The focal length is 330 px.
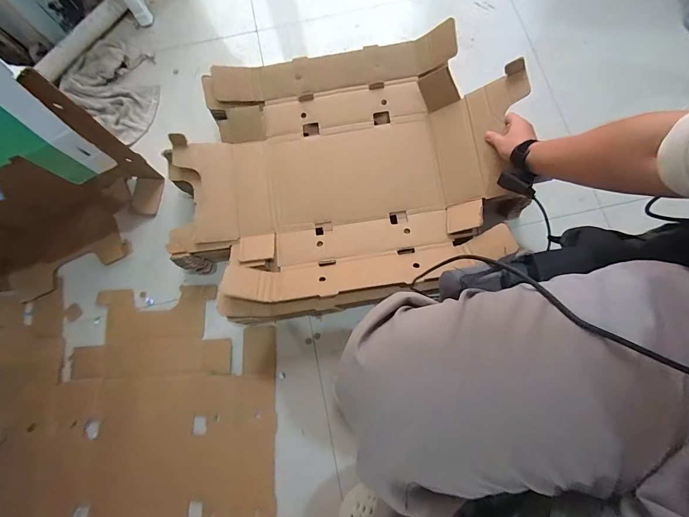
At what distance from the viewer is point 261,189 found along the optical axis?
815mm

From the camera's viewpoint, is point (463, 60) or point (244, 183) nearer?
point (244, 183)

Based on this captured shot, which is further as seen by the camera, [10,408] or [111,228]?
[111,228]

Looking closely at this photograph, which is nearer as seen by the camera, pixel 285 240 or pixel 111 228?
pixel 285 240

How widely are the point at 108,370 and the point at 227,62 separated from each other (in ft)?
3.18

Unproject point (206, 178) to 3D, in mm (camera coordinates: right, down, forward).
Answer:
(-328, -190, 803)

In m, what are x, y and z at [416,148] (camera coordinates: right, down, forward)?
(0.176, -0.270, 0.805)

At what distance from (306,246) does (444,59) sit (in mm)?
545

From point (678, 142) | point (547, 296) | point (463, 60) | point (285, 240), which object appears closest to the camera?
point (547, 296)

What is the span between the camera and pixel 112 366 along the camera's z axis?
85.1cm

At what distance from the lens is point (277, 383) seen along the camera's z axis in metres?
0.78

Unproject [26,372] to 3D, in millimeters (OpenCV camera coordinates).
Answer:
(-793, 286, 857)

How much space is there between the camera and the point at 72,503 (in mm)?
771

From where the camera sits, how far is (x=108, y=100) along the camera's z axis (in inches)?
42.18

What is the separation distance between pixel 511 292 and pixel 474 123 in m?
0.58

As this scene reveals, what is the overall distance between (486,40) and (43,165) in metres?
1.19

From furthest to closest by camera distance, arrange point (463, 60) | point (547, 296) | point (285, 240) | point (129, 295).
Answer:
point (463, 60) → point (129, 295) → point (285, 240) → point (547, 296)

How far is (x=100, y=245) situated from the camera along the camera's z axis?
934 millimetres

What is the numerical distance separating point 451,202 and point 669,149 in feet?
1.42

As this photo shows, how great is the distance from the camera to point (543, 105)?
3.686 ft

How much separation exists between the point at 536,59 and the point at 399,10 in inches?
19.42

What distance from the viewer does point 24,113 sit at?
0.49m

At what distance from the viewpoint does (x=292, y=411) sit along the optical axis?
0.75 m
